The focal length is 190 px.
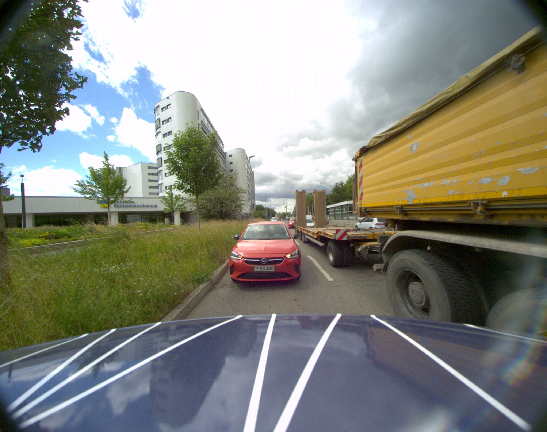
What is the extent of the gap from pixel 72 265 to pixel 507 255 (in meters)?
7.68

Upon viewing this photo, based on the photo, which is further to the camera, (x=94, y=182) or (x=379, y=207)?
(x=94, y=182)

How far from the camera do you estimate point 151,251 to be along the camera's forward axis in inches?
233

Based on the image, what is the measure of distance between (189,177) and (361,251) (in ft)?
30.3

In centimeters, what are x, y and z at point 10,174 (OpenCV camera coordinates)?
(-1845, -305, 1341)

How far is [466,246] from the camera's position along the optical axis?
2.06 metres

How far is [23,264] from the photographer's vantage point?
5.00m

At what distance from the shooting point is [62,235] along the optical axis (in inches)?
492

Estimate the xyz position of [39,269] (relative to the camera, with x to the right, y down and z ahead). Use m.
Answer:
(-6.01, 1.32, 4.92)

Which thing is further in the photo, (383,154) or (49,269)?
(49,269)

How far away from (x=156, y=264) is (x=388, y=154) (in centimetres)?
536

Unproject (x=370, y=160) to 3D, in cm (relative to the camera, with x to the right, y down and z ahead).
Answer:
(153, -92, 309)

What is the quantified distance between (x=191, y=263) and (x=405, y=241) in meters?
5.36

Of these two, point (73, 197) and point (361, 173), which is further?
point (73, 197)

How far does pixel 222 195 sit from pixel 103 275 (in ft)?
60.3

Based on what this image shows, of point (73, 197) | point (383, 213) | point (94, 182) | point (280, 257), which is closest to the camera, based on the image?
point (383, 213)

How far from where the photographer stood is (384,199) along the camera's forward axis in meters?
2.67

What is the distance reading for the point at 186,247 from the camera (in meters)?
6.36

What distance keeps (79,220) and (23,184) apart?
34.1m

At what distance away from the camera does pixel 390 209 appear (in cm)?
257

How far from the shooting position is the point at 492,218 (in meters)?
1.37

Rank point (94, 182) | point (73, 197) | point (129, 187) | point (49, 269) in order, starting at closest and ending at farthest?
1. point (49, 269)
2. point (94, 182)
3. point (129, 187)
4. point (73, 197)

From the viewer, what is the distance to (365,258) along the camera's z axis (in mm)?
4752
